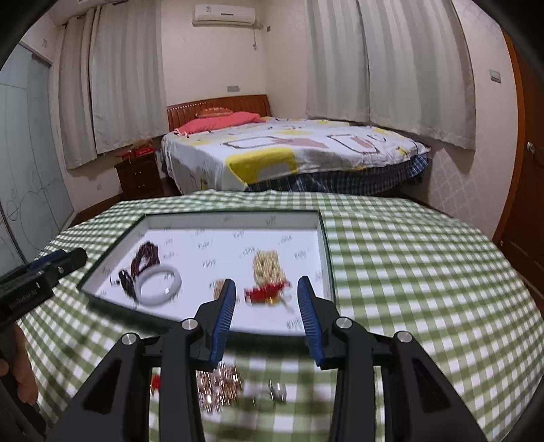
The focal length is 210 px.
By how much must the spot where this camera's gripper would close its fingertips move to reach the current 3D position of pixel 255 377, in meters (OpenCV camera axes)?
(-0.010, 0.089, 0.020)

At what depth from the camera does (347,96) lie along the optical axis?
1.413m

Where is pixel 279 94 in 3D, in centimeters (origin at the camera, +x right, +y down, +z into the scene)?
(19.2, -183.1, 231.3)

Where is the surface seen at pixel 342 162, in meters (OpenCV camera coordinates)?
(0.291, -0.265, 0.715)

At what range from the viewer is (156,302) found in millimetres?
219

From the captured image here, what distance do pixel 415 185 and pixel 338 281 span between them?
1.568 metres

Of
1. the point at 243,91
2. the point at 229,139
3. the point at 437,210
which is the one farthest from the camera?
the point at 243,91

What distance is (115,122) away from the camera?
1627 millimetres

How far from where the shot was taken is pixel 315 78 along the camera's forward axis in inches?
63.69

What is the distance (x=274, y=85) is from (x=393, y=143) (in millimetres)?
2071

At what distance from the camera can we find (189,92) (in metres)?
2.026

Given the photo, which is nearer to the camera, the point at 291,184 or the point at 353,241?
the point at 353,241

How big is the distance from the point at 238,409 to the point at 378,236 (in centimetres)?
30.7

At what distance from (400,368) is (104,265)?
1.209 feet

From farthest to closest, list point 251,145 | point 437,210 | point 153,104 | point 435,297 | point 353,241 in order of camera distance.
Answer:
point 153,104 > point 437,210 > point 251,145 > point 353,241 > point 435,297

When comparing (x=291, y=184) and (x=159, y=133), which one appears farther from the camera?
(x=159, y=133)

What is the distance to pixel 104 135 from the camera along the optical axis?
1.599 meters

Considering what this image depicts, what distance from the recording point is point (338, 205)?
1.465 feet

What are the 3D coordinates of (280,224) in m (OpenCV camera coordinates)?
(0.024, -0.013, 0.337)

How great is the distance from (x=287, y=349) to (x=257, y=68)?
3211mm

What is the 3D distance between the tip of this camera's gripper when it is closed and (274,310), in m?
0.094

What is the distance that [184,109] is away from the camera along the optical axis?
2.047 metres

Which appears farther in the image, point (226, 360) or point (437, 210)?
point (437, 210)

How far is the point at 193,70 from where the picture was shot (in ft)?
6.247

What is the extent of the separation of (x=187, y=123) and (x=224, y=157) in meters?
1.921

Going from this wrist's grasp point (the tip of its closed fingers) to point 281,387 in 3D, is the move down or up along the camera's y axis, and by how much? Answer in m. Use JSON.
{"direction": "down", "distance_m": 0.093}

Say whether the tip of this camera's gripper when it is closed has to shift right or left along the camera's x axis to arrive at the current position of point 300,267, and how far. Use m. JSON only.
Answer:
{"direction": "right", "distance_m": 0.045}
